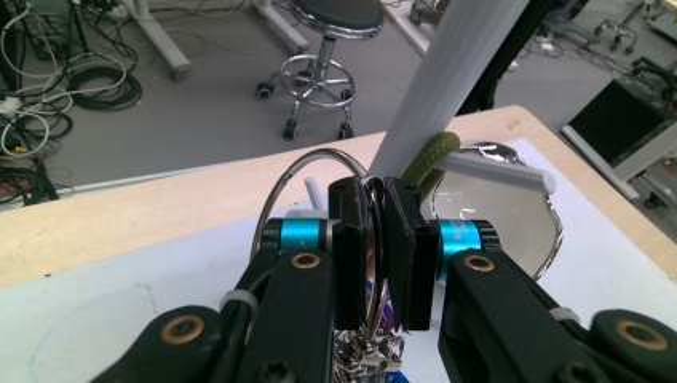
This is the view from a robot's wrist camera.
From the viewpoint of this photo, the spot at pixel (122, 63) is 131 cm away.
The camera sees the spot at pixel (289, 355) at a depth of 5 cm.
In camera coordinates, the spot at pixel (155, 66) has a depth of 137 cm.
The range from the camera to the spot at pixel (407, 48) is 204 cm.
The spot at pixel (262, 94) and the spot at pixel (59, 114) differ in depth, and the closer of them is the spot at pixel (59, 114).
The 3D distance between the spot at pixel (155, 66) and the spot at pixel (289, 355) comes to 159 cm.
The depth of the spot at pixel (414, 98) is 12 cm.
